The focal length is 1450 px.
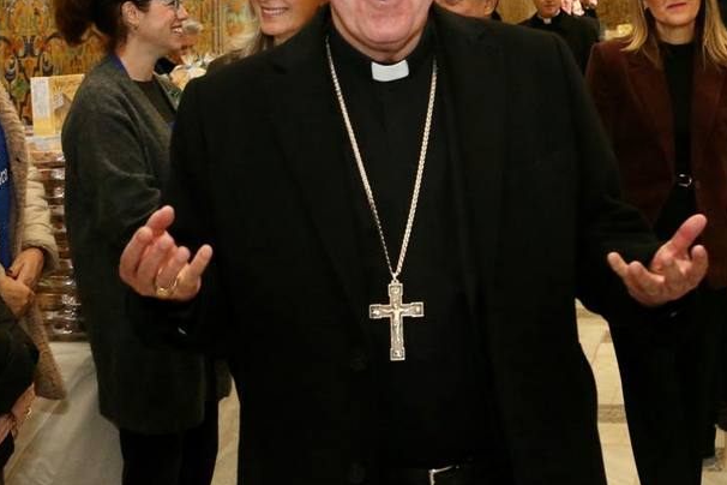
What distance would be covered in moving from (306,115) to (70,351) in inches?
80.4

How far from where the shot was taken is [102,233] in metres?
3.66

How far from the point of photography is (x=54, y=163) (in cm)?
469

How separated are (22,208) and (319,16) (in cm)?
155

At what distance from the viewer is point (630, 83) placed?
473 cm

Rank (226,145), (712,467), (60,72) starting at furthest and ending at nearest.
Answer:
(60,72) > (712,467) > (226,145)

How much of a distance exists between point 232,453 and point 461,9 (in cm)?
183

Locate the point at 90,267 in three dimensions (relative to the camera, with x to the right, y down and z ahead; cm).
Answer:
(-71, 6, 377)

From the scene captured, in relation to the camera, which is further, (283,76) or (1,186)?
(1,186)

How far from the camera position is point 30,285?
3.67 m

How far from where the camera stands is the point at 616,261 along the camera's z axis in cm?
223

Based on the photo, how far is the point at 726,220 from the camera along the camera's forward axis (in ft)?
15.7

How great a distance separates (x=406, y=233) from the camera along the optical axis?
7.80 ft

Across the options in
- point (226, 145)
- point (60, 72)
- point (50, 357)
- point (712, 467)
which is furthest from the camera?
point (60, 72)

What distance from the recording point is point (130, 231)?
362 cm

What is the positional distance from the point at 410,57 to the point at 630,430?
88.9 inches

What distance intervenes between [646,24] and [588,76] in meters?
0.25

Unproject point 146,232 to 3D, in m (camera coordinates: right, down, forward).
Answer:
(-0.33, -0.02, 2.19)

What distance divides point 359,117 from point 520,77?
28cm

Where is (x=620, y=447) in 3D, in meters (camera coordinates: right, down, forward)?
(1.07, 0.85, 6.08)

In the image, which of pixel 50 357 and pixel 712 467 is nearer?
pixel 50 357

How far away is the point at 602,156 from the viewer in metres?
2.47
